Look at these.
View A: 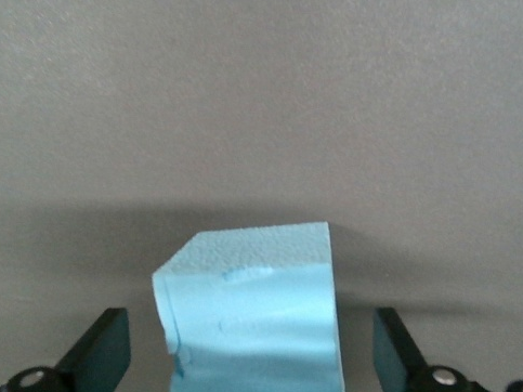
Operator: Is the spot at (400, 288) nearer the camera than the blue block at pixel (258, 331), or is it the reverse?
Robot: The blue block at pixel (258, 331).
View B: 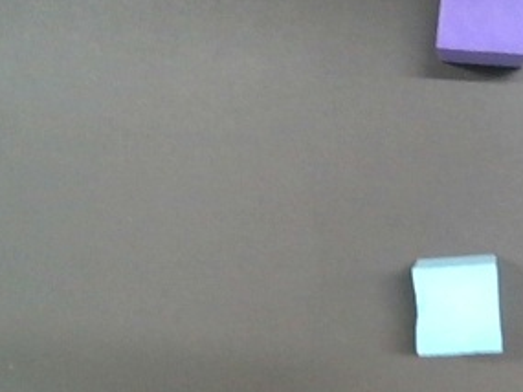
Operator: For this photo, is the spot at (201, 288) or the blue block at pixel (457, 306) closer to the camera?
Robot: The blue block at pixel (457, 306).
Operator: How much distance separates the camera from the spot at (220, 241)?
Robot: 58.4 centimetres.
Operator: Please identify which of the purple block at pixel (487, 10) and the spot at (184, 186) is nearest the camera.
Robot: The purple block at pixel (487, 10).
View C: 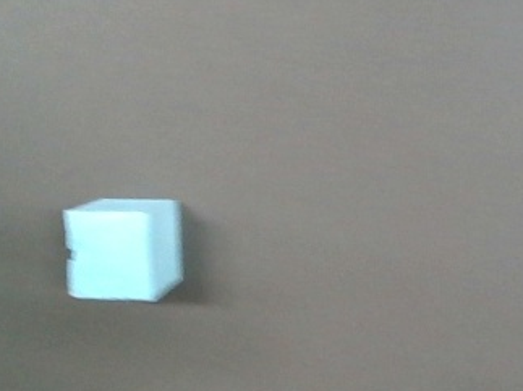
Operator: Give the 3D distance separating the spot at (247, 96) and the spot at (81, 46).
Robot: 12.7 centimetres.
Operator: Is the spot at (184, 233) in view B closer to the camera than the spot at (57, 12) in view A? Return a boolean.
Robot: False
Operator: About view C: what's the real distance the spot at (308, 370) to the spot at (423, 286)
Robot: 11.3 centimetres.
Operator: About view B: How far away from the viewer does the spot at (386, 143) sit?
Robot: 54.4 centimetres.
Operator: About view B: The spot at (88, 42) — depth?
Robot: 60.9 centimetres.
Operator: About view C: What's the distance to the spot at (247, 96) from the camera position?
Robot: 46.1 centimetres.
